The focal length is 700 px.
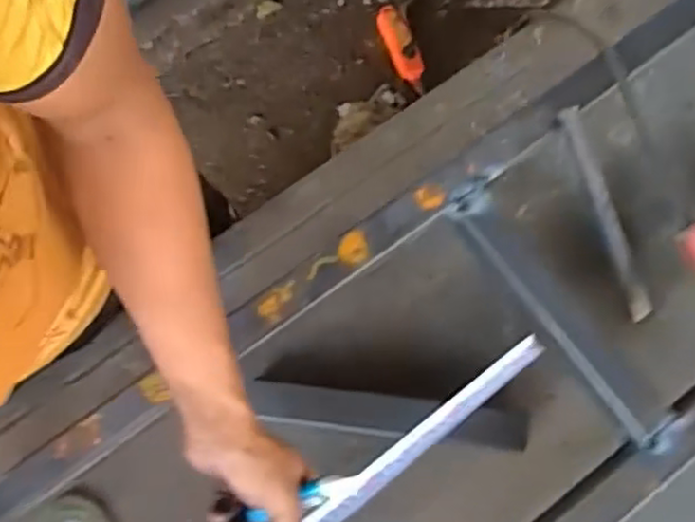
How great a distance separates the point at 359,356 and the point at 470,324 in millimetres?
119

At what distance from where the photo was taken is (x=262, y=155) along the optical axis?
152.4cm

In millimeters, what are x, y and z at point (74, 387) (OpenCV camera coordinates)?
(-279, 129, 705)

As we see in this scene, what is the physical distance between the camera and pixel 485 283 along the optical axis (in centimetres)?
71.5

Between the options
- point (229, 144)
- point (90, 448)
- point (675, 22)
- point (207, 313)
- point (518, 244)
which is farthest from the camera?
point (229, 144)

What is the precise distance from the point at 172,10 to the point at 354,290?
0.934 m

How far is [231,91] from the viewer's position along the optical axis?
154.8cm

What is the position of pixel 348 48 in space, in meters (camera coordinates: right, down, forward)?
(0.002, -0.484, 1.593)

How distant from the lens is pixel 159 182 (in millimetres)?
423

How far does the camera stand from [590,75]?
701 millimetres

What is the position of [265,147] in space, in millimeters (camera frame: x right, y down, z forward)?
(-182, -250, 1533)

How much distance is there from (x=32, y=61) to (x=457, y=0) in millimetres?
1518

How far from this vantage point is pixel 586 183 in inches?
27.05

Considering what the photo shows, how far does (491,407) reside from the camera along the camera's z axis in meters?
0.669

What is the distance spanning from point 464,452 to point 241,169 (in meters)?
0.957

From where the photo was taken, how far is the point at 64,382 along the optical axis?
2.303 feet

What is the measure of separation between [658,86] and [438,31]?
96.3cm

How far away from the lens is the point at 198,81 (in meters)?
1.534

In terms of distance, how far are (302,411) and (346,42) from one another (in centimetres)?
113.1

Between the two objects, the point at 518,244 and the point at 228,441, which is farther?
the point at 518,244

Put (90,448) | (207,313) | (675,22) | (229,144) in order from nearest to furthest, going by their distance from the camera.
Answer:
(207,313), (90,448), (675,22), (229,144)

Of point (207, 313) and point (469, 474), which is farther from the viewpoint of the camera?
point (469, 474)

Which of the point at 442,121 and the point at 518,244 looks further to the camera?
the point at 442,121
